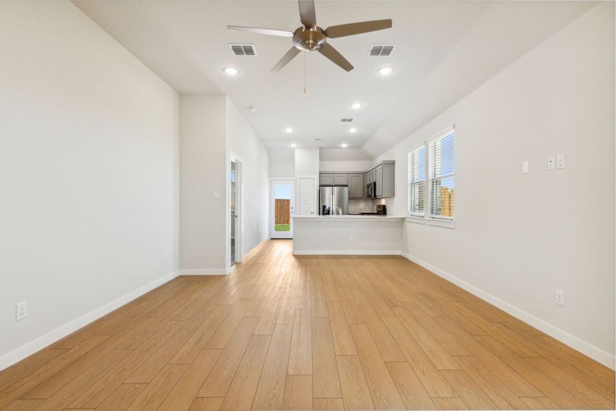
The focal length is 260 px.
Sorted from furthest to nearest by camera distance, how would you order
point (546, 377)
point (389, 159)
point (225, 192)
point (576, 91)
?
point (389, 159)
point (225, 192)
point (576, 91)
point (546, 377)

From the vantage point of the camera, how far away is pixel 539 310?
2.38 m

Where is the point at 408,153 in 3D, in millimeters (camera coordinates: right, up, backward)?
(2174, 1135, -5699)

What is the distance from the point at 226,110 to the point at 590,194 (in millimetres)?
4341

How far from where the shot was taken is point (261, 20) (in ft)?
8.19

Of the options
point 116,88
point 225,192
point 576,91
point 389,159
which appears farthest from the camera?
point 389,159

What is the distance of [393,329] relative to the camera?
2350 mm

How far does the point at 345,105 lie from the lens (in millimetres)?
4668

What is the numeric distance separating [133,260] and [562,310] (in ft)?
14.0

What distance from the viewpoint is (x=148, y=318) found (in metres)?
2.60

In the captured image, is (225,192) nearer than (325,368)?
No

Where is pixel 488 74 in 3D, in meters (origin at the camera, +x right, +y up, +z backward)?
(2.02, 1.47, -2.95)

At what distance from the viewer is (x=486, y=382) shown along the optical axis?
164 centimetres

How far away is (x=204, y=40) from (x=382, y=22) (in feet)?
6.14

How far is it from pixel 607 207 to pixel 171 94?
4.95 metres

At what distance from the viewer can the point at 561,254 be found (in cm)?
218

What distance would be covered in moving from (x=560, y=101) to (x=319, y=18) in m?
2.19

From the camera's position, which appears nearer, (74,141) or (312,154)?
(74,141)

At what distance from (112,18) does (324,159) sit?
659 cm

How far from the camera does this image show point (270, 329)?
2.35 meters

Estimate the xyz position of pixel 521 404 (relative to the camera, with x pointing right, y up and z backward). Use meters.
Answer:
(1.18, -1.10, -1.45)

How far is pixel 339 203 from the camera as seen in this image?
8273 millimetres

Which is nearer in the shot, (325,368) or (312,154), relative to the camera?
(325,368)
